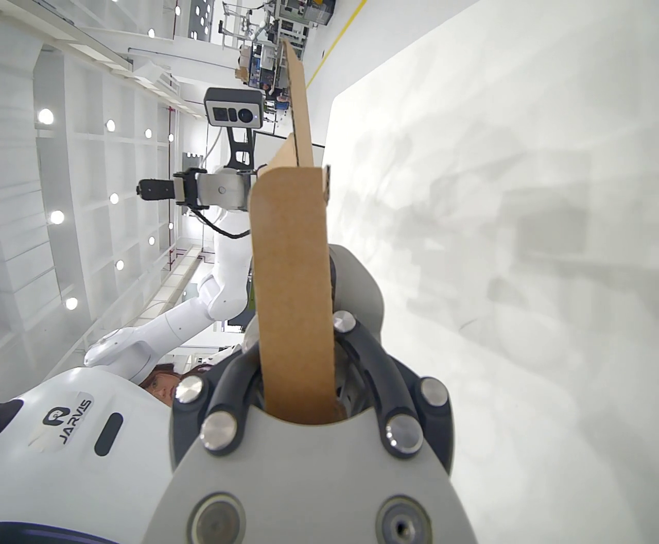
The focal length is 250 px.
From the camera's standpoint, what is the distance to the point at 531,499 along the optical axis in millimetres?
149

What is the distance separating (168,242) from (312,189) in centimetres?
769.0

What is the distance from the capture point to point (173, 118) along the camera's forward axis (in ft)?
19.620

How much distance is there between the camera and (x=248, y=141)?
1.124 feet

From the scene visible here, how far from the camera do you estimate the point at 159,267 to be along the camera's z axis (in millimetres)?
6042

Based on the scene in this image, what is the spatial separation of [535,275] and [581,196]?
2.29 inches

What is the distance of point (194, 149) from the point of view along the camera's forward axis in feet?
20.475

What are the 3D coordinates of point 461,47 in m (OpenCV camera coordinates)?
(0.141, -0.218, 0.243)

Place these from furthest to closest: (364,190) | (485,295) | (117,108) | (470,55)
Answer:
(117,108), (364,190), (470,55), (485,295)

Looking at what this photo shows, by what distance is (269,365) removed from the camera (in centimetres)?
7.5

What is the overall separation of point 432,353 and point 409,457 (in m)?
0.242

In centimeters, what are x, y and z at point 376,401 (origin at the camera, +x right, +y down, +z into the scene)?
(1.4, 4.0, 6.6)

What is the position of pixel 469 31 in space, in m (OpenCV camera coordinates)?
(0.145, -0.227, 0.232)

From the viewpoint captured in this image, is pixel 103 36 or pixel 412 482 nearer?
pixel 412 482

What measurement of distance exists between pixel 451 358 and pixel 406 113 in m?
0.318

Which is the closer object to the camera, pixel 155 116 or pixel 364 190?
pixel 364 190

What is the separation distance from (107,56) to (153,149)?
231.5 cm

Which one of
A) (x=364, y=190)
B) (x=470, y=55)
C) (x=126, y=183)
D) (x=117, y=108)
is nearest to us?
(x=470, y=55)

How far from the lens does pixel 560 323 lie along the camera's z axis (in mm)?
149

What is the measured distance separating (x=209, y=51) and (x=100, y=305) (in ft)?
17.588

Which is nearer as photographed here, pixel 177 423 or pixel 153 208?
pixel 177 423

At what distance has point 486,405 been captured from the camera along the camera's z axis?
19.5 cm

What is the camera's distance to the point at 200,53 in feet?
14.654
